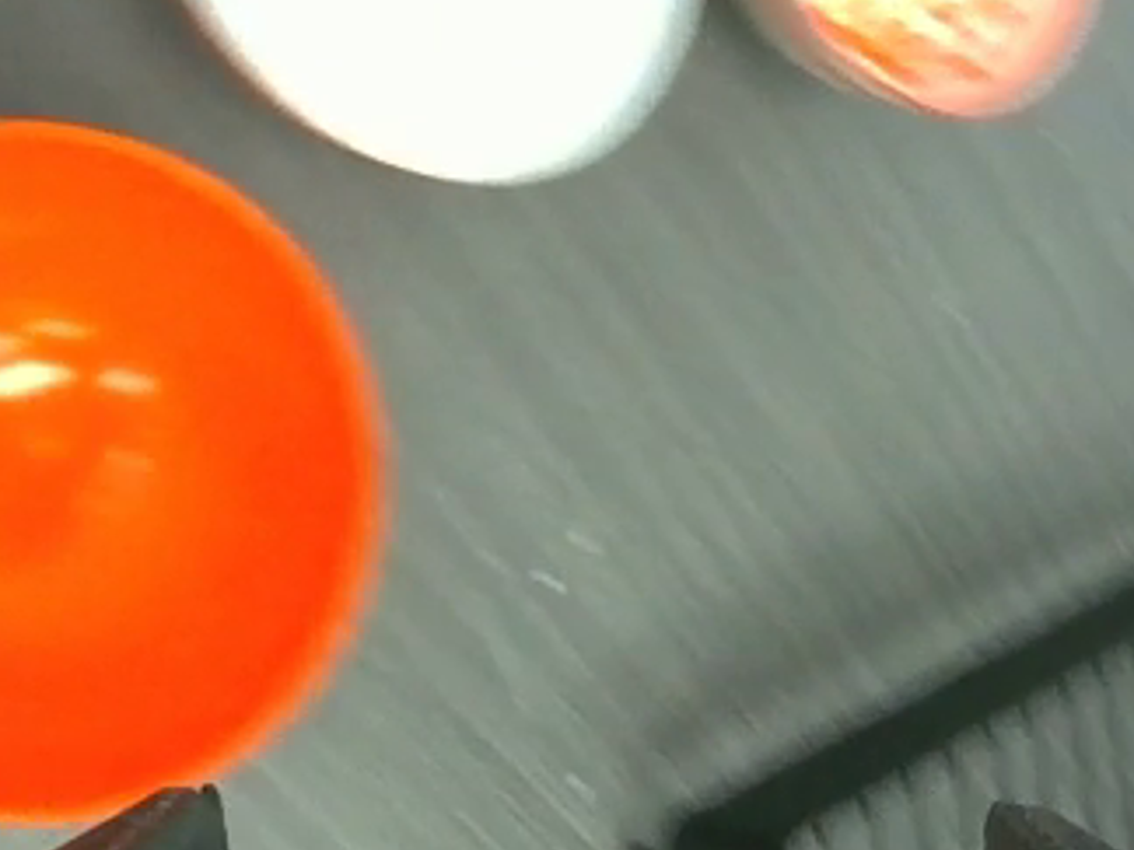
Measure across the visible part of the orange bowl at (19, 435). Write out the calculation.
Actual size ≈ 11.4 cm
Edge pixels: (19, 124), (19, 820)
Apparent size = 820 − 124 = 696 px
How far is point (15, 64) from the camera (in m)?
0.307
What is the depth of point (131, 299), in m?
0.271
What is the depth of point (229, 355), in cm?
27.5
